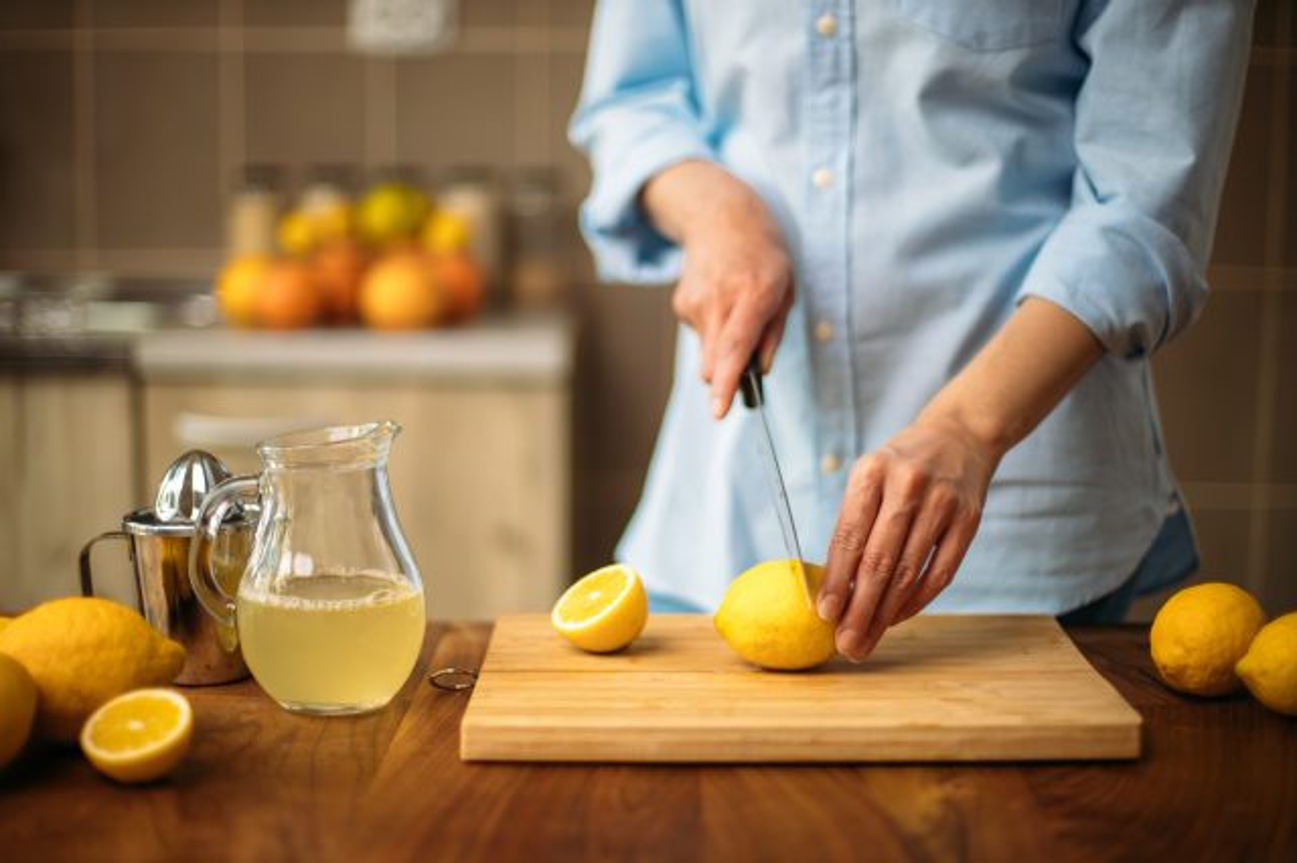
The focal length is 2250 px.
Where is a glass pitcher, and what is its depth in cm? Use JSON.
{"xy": [319, 572], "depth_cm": 118.5}
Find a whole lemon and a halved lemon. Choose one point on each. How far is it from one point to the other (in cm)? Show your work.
Whole lemon: pixel (775, 616), depth: about 122.2 cm
Halved lemon: pixel (138, 734), depth: about 112.7 cm
Offset across the image: about 32.8 cm
Depth offset = 122.2 - 112.7 = 9.5 cm
Distance = sqrt(offset across the image^2 + depth offset^2) = sqrt(32.8^2 + 9.5^2) = 34.1 cm
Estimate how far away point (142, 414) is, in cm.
233.6
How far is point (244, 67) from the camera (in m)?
2.750
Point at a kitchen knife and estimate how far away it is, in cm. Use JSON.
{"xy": [771, 468], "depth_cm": 145.7}
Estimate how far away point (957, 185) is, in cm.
147.9
